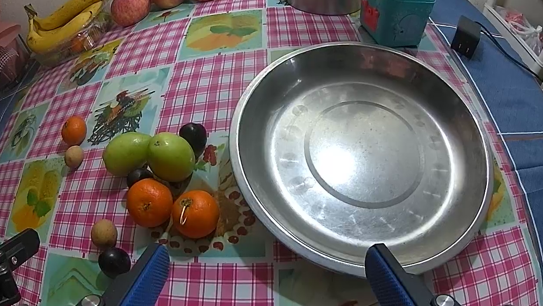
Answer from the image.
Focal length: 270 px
Tell me if the orange seen at (195, 211) would slide into a 2 in opening without touching the sides. Yep
I want to know how far the tangerine seen at (73, 132) is from the camera. 10.3 in
